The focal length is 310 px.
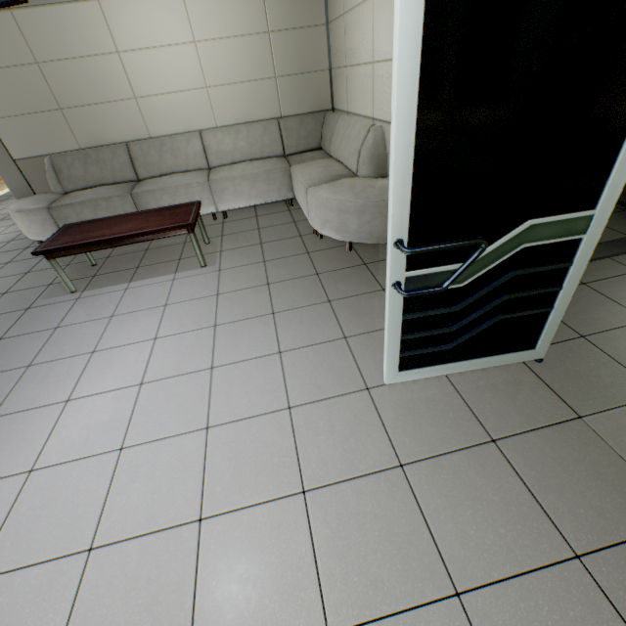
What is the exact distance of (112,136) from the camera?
4594 millimetres

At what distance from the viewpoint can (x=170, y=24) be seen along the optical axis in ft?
13.3

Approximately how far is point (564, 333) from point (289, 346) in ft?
6.29

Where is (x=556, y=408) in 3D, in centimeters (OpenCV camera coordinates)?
(133, 52, 172)

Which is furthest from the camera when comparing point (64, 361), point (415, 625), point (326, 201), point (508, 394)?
point (326, 201)

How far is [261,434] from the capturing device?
1797 millimetres

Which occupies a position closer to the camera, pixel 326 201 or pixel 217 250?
pixel 326 201

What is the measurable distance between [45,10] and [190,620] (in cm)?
611

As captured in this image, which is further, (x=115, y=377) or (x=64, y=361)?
(x=64, y=361)

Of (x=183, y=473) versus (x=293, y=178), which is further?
(x=293, y=178)

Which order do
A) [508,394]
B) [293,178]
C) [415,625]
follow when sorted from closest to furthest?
[415,625]
[508,394]
[293,178]

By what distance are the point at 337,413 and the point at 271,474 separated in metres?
0.50

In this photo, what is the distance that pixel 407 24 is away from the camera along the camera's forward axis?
950 mm

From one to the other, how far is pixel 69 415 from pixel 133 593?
127cm

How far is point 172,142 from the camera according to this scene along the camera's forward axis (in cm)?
464

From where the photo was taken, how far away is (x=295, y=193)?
438 centimetres

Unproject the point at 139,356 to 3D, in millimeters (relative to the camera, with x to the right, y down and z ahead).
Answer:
(-1367, 343, 2465)

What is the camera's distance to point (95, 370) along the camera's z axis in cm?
240

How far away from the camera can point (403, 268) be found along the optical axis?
147cm

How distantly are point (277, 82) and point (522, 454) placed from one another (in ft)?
17.5

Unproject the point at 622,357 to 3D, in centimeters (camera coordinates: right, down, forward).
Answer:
(191, 27, 193)

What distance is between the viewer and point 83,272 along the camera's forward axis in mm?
3832

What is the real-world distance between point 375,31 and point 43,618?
185 inches
